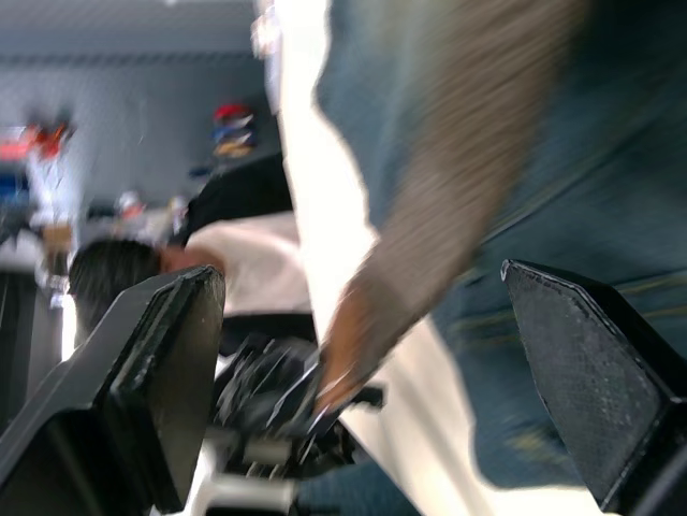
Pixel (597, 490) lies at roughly 7 cm from the camera.
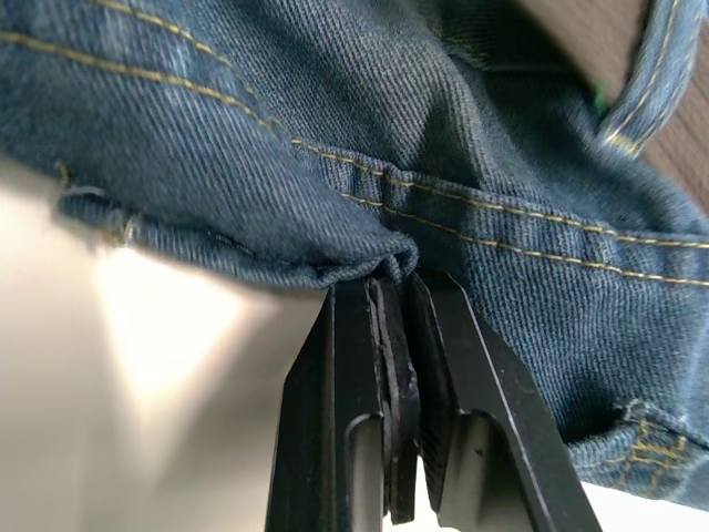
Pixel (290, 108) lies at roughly 9 cm from the camera.
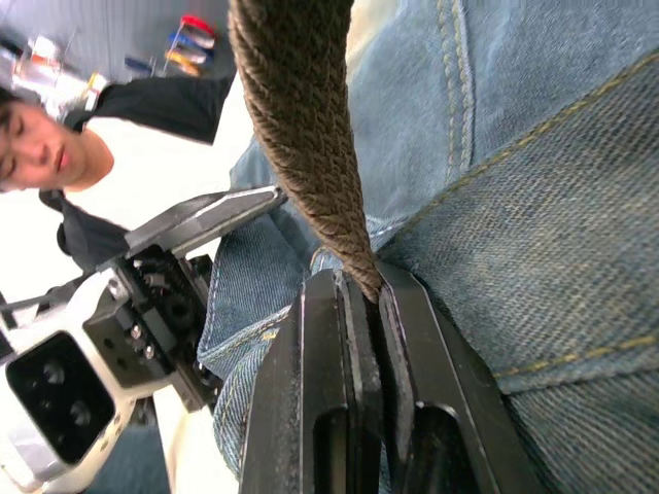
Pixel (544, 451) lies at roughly 6 cm from the camera.
